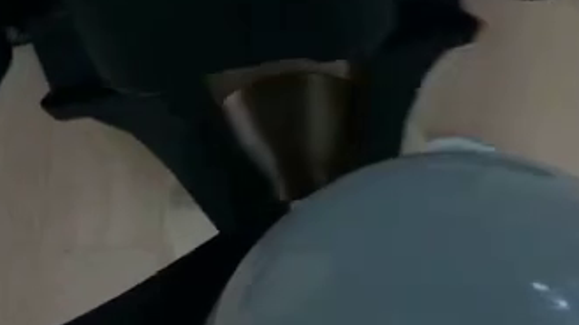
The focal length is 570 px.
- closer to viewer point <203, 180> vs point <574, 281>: point <574, 281>
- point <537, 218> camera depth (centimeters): 6.3
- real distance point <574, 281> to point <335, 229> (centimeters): 2.7
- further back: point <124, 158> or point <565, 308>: point <124, 158>
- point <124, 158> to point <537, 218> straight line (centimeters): 17.3
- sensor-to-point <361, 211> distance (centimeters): 6.7
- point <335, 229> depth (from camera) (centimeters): 6.7
